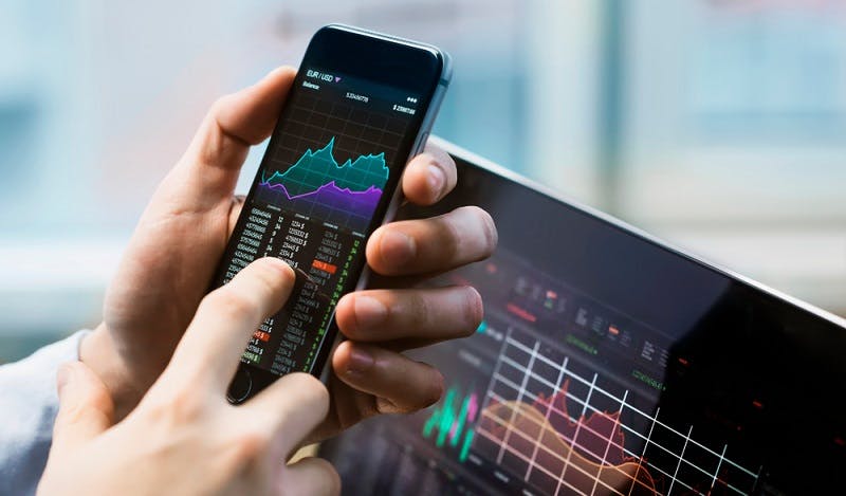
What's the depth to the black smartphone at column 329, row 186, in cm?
41.8 cm.
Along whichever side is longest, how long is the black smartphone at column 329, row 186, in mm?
132 mm.
